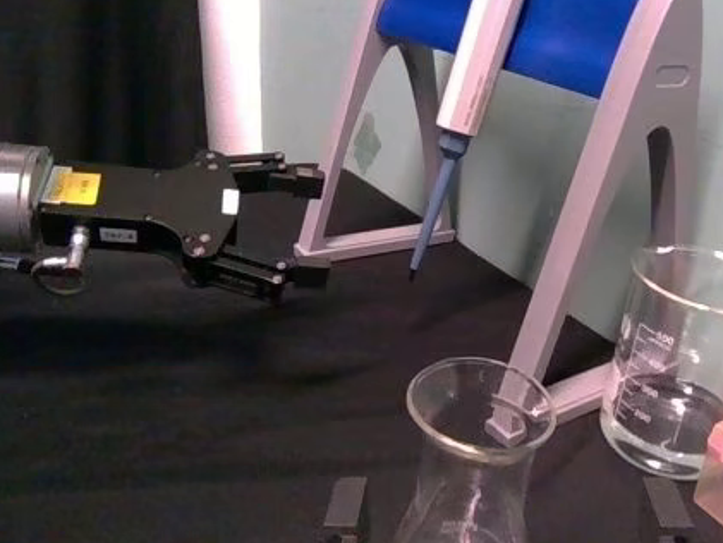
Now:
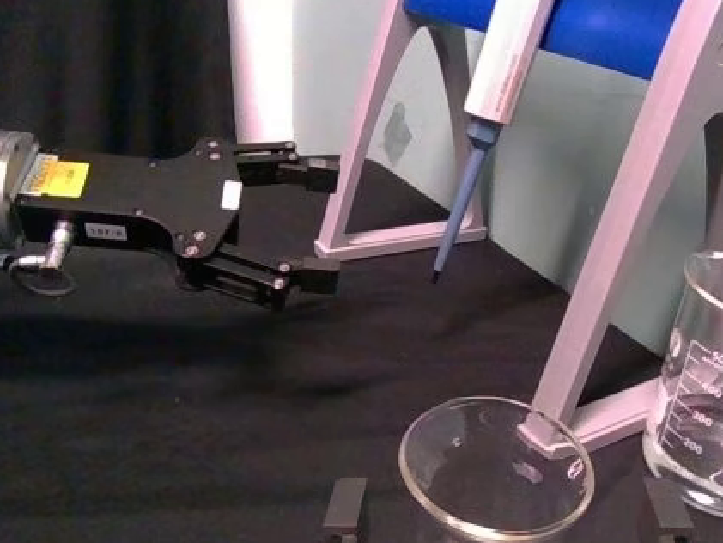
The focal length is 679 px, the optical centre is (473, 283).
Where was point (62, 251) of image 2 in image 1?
[81, 253]
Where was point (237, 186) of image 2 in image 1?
[235, 193]
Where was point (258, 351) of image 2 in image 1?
[248, 345]
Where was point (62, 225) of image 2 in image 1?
[79, 230]
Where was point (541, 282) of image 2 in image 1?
[506, 279]
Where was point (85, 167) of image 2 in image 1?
[97, 177]
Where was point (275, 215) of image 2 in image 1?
[257, 221]
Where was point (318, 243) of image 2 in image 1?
[298, 246]
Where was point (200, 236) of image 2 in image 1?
[205, 238]
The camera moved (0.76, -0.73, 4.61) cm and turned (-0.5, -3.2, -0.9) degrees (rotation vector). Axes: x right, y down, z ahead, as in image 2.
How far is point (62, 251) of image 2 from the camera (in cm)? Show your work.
Same point in image 1: (81, 253)
Lens distortion: small
With the camera's turn undone = (81, 253) rotated by (0.5, 3.2, 0.9) degrees = (130, 242)
Shift in x = 130 - 62 = 68 px
Pixels from centre = 130 - 473 = -343 px
Depth = (focal length · move right - pixels from centre · move ahead) / shift = (679 · 0.76 - (-343) · 4.61) / 68 = (516.04 - (-1581.23)) / 68 = 2097.27 / 68 = 30.8 cm
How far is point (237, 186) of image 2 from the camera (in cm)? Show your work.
Same point in image 1: (235, 193)
Lens distortion: small
With the camera's turn undone = (235, 193) rotated by (0.5, 3.2, 0.9) degrees = (278, 185)
Shift in x = 278 - 237 = 41 px
Pixels from centre = 278 - 473 = -195 px
Depth = (focal length · move right - pixels from centre · move ahead) / shift = (679 · 0.76 - (-195) · 4.61) / 41 = (516.04 - (-898.95)) / 41 = 1414.99 / 41 = 34.5 cm
